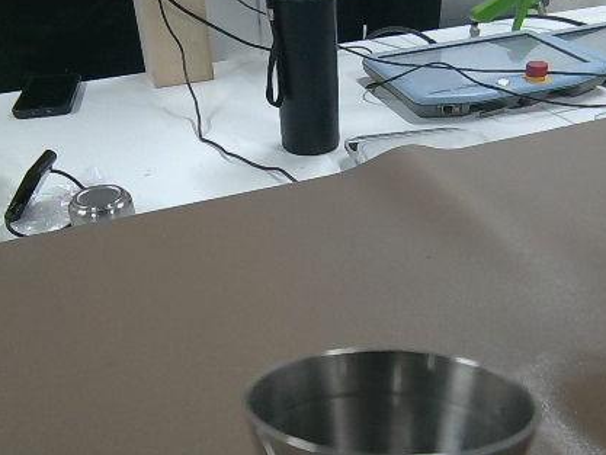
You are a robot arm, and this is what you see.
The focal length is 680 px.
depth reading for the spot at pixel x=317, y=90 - 77.6 cm
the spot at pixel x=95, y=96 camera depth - 102.9 cm
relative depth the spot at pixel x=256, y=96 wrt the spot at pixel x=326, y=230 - 54.9 cm
